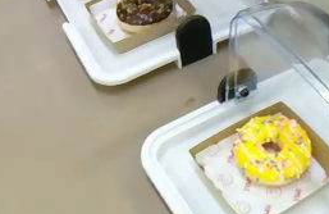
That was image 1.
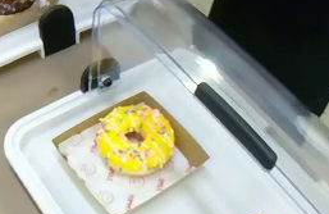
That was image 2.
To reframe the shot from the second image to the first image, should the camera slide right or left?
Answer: Left.
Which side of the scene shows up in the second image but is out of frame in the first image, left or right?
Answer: Right.
